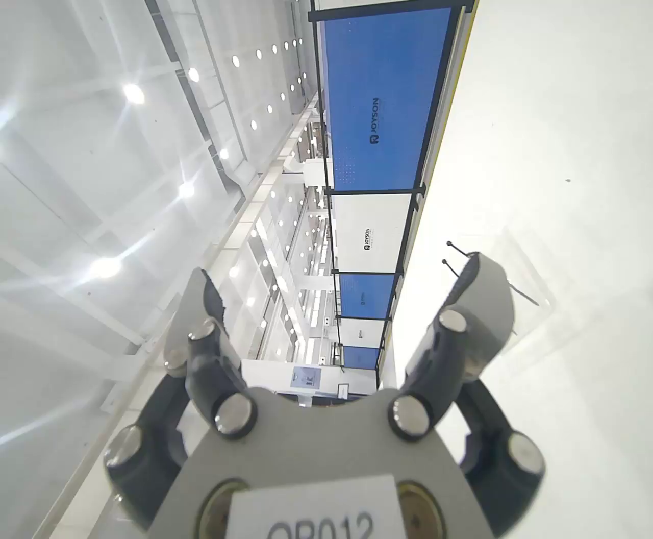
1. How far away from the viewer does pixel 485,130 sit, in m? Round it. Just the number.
0.3
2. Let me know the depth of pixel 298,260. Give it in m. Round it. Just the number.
5.9
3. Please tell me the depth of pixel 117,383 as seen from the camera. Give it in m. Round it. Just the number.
2.8
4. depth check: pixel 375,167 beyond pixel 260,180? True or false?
false
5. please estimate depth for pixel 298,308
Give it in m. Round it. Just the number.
6.0
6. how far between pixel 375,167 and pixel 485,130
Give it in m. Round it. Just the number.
2.2
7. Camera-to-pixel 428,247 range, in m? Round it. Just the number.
0.5
